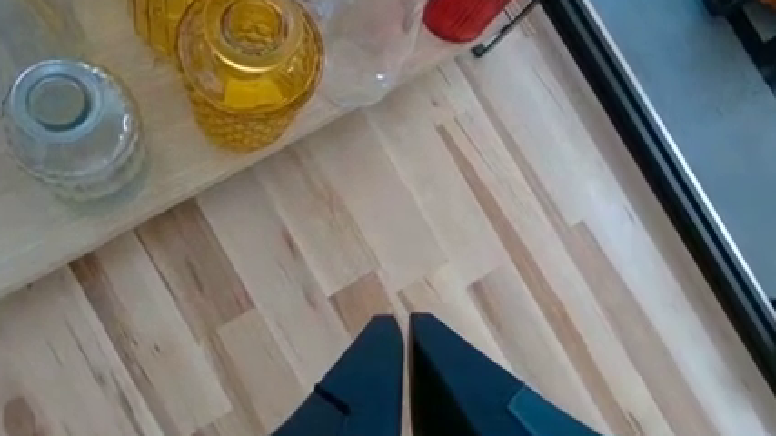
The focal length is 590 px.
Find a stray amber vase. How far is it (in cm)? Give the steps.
Position in the image: (249, 35)
Edges: (184, 85), (320, 39)
Span in pixels = √((320 − 184)² + (85 − 39)²) = 144 px
Real span ≈ 7.0 cm
Depth = focal length × real span / span in pixels = 590 × 7.0 / 144 = 28.7 cm
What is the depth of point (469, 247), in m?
0.433
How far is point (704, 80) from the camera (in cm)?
161.7
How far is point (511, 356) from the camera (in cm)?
42.6
